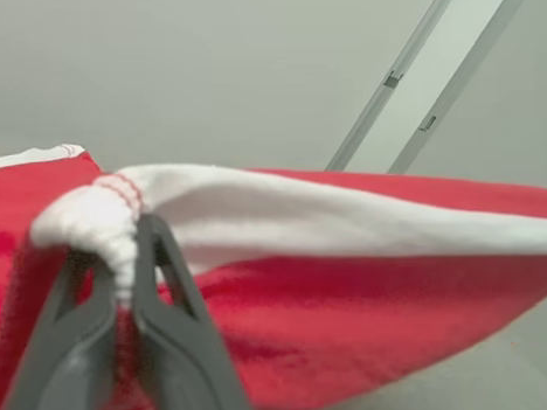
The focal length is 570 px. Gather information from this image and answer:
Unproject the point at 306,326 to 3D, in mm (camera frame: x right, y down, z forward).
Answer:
(7, 30, 146)

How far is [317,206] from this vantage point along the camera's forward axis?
13.3 centimetres

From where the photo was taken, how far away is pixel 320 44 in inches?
44.13

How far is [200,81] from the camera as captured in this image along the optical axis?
961mm

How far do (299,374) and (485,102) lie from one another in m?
1.131

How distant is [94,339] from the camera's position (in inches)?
2.84

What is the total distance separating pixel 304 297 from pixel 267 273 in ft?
0.054

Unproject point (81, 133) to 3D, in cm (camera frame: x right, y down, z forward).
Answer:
(-29.1, -11.0, 84.4)

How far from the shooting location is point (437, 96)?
1248 mm

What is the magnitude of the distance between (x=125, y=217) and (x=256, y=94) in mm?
1012

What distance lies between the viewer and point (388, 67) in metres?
1.326

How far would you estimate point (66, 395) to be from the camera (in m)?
0.064

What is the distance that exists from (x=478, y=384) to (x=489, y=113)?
81.9cm

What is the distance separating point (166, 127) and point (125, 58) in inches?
6.79

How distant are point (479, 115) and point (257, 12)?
0.494 metres

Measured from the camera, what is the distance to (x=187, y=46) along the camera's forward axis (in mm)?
892

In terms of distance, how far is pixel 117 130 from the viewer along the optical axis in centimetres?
89.2

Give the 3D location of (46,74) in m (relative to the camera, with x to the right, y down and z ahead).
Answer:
(-0.309, -0.182, 0.745)
